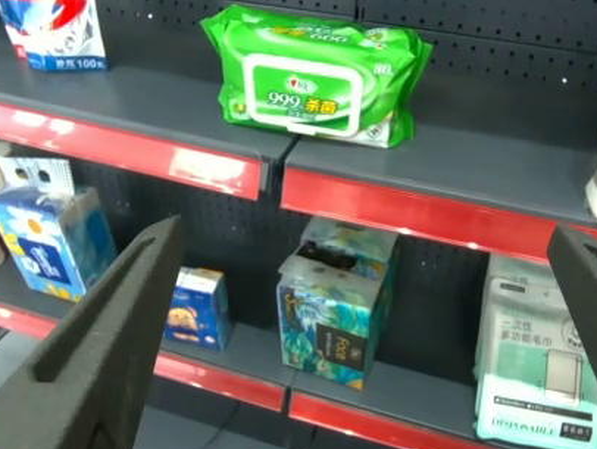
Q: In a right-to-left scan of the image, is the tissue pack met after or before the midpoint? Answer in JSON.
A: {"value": "after"}
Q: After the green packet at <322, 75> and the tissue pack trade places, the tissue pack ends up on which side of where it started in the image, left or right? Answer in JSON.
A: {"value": "right"}
